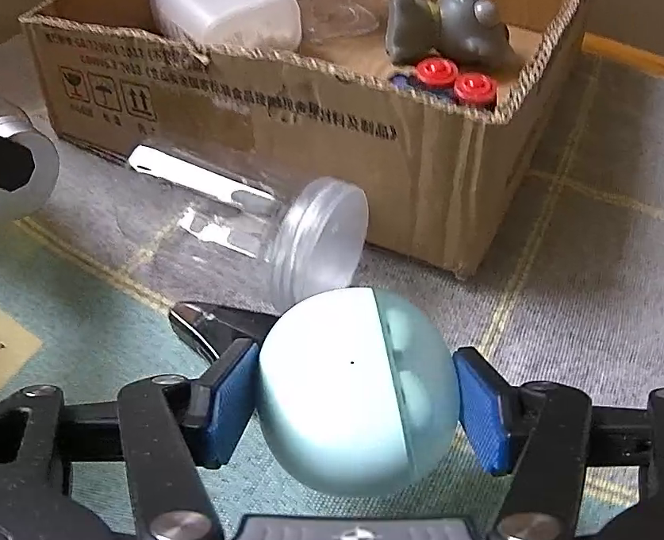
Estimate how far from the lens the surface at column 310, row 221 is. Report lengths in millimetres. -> 192
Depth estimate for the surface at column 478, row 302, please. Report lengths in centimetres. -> 22.9
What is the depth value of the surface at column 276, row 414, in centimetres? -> 12.0
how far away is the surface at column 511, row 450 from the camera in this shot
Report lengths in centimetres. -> 9.4
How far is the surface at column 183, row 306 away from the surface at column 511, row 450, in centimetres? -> 15.1
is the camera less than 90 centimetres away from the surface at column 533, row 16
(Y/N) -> Y.
